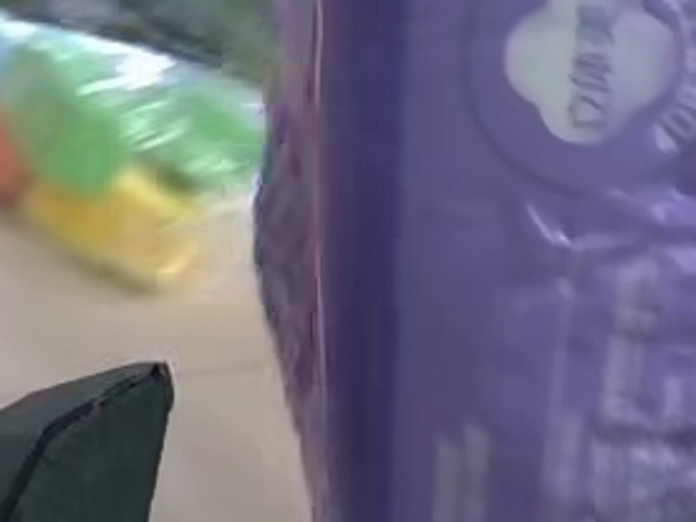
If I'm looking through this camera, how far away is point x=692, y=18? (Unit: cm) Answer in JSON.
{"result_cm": 8.2}
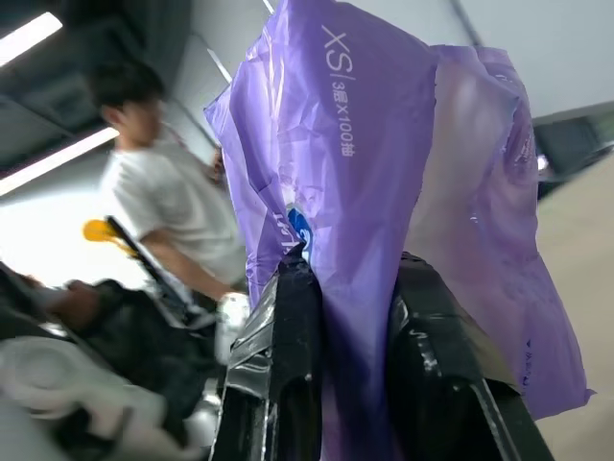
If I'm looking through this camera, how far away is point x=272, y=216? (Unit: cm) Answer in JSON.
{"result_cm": 11.5}
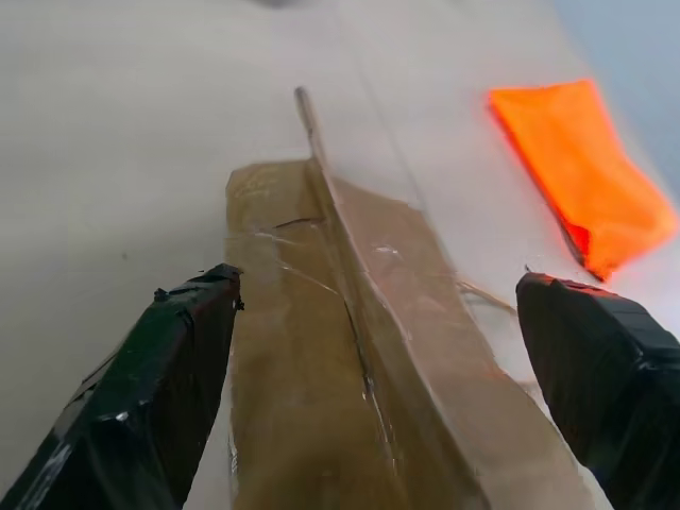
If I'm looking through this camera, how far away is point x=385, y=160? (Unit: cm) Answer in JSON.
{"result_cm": 29.1}
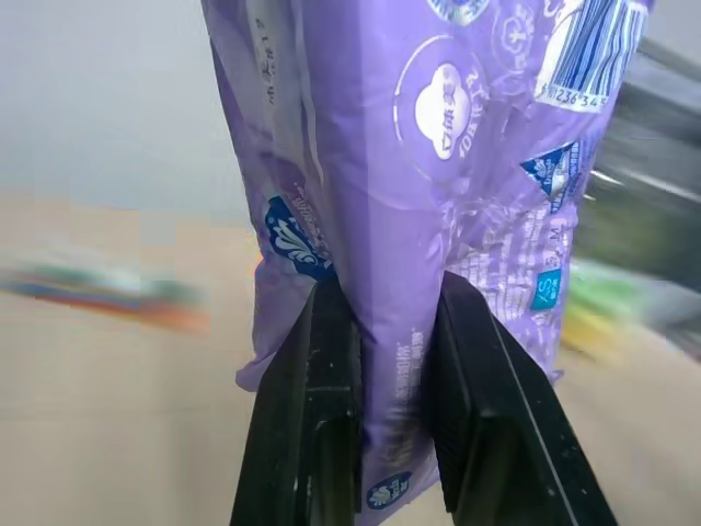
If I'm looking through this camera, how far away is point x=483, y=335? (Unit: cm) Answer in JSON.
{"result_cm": 6.5}
